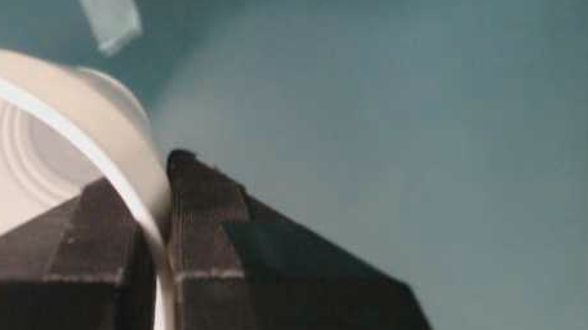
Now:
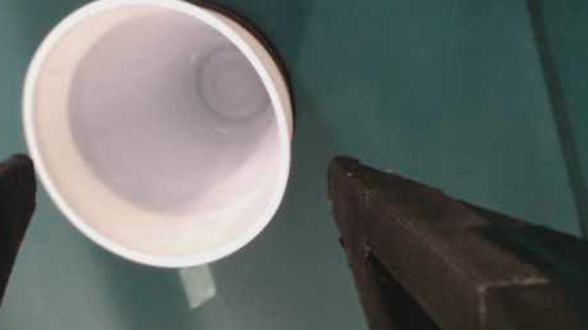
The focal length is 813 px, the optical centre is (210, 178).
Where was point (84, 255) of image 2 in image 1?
out of view
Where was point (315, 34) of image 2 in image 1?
out of view
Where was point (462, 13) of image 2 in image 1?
out of view
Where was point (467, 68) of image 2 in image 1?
out of view
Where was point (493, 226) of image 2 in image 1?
on the gripper
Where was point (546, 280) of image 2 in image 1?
on the gripper
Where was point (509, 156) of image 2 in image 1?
out of view
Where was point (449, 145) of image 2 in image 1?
out of view
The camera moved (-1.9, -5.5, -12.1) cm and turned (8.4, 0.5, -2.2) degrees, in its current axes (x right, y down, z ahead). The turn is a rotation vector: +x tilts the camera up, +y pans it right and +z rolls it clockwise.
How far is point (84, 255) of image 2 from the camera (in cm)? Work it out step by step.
Same point in image 1: out of view, so can't triangulate
Depth by eye ≈ 33.4 cm
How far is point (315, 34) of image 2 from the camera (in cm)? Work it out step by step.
Same point in image 1: out of view, so can't triangulate
Depth by eye ≈ 30.9 cm
